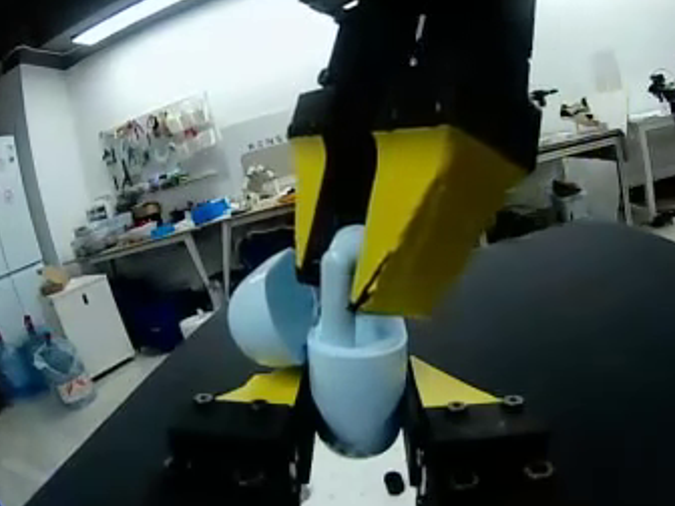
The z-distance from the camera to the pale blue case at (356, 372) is nine centimetres.
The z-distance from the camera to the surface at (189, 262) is three hundred sixteen centimetres.
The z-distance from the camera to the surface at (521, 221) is two hundred fifty-six centimetres.
